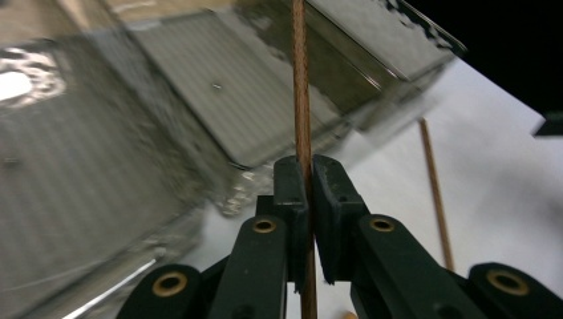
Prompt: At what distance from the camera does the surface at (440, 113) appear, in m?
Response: Its depth is about 0.383 m.

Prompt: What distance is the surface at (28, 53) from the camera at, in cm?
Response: Estimated at 26.2 cm.

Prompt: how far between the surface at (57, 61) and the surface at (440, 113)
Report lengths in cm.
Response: My estimate is 43.7 cm.

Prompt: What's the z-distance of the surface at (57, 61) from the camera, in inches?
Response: It's roughly 10.4 in from the lens.

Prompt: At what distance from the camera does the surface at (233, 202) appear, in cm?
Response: Its depth is about 20.5 cm.

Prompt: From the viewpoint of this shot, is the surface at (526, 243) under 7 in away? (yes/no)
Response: no

